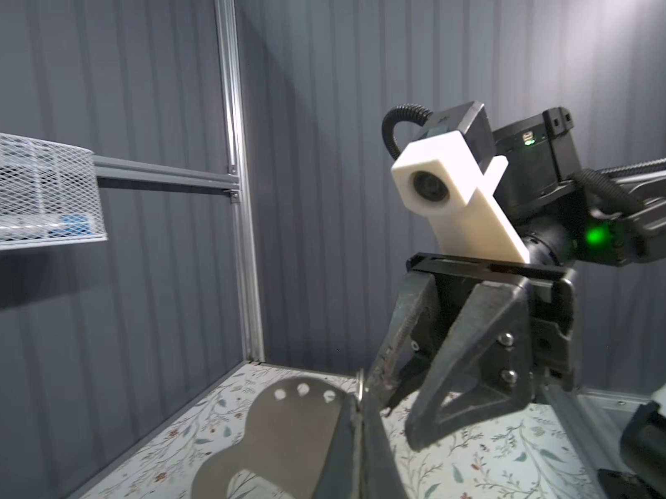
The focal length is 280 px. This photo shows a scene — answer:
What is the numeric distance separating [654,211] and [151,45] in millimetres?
776

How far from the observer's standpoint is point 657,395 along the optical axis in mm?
274

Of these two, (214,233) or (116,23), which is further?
(214,233)

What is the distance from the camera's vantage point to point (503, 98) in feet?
1.754

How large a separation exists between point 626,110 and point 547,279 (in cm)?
59.4

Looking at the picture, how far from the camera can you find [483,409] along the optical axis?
0.135 m

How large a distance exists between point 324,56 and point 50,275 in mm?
639

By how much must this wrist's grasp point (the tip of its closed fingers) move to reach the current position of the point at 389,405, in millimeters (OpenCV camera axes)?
(23, 26, 53)

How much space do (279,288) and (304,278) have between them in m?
0.083

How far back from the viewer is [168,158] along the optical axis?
0.612 meters

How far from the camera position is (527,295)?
0.134 m

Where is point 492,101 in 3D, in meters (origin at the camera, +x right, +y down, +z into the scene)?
(0.326, -0.282, 0.543)

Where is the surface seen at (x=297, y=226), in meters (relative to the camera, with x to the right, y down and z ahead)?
(-0.088, -0.055, 0.746)

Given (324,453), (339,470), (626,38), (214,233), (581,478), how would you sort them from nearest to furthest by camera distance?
(339,470) < (324,453) < (581,478) < (626,38) < (214,233)

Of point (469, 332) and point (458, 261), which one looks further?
point (458, 261)

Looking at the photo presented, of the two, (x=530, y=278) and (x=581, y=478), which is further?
(x=581, y=478)

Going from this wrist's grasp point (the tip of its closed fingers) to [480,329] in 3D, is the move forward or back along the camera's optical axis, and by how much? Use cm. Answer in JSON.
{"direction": "forward", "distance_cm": 3.3}

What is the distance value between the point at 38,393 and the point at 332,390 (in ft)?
1.754

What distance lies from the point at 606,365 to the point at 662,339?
105mm

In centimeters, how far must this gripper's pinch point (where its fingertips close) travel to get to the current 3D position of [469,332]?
6.8

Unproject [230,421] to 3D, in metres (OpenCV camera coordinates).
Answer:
(-0.195, 0.310, 0.561)

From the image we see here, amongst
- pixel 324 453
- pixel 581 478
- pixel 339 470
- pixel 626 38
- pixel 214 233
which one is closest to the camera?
pixel 339 470

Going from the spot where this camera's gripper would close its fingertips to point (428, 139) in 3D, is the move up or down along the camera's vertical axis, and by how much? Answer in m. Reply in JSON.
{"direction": "up", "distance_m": 0.101}

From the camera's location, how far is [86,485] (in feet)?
1.510

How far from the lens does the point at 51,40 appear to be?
0.444 meters

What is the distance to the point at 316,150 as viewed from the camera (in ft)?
2.292

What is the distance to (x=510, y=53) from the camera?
1.709ft
